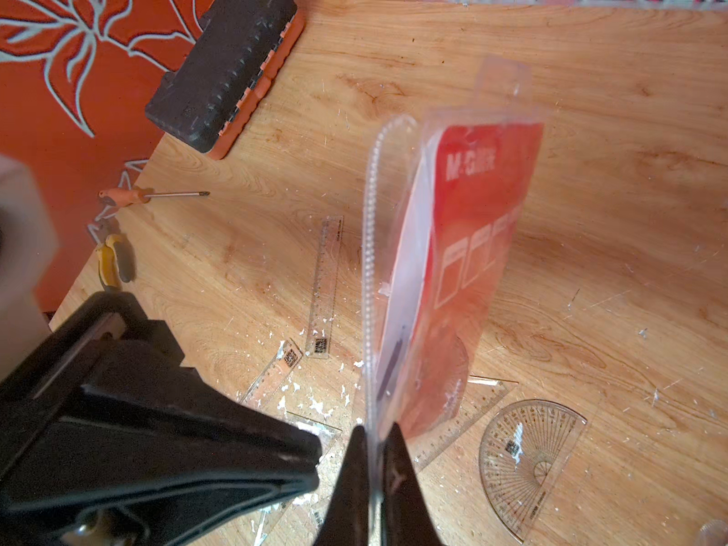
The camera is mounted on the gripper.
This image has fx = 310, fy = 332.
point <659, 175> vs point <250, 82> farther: point <250, 82>
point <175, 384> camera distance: 12 cm
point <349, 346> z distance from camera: 33 cm
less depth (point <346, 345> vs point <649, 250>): point <649, 250>
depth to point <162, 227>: 53 cm
